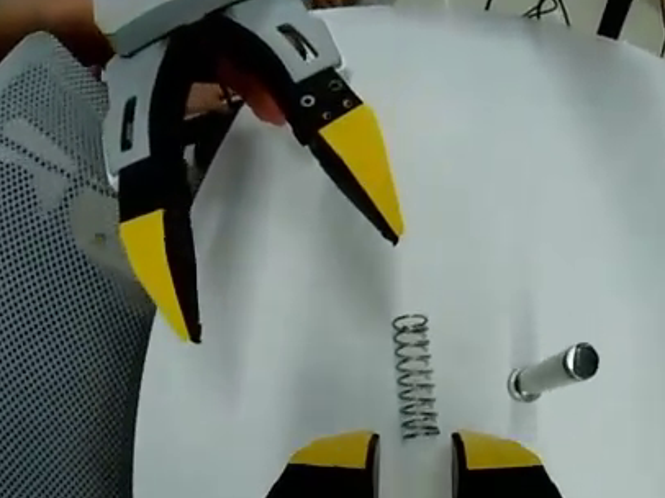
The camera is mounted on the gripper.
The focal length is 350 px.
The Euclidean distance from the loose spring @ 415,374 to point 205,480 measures 11.5 cm.
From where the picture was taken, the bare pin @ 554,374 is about 8.3 cm away.
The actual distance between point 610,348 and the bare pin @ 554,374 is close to 7.6 cm.
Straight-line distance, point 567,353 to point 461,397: 6.3 cm.
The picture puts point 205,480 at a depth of 13.2 cm.
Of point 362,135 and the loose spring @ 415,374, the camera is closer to point 362,135.
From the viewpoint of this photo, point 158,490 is 13.3 cm away.
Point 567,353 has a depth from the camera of 7.7 cm.
